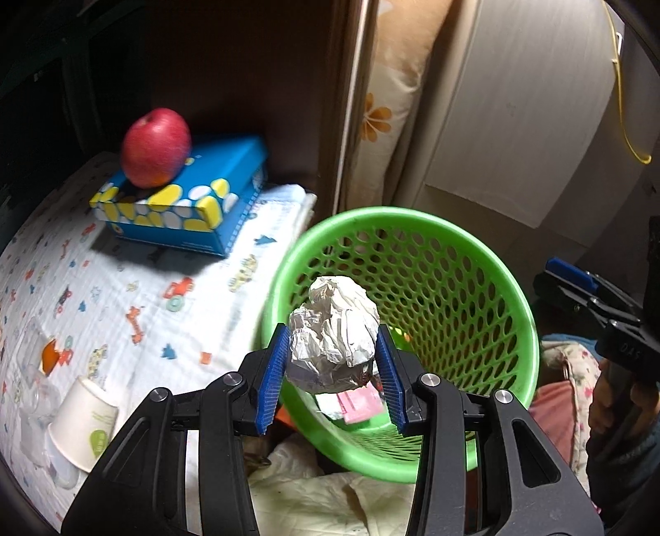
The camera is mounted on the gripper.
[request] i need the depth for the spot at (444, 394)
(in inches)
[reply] Maybe 2.6 in.
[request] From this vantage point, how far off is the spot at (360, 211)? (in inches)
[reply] Depth: 10.5 in.
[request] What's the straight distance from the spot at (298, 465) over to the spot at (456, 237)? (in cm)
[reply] Close to 52.7 cm.
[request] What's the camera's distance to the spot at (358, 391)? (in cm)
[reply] It's about 33.1 cm away.
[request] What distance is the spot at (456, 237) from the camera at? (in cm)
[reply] It's 27.1 cm away.
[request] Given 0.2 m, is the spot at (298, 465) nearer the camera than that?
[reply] no
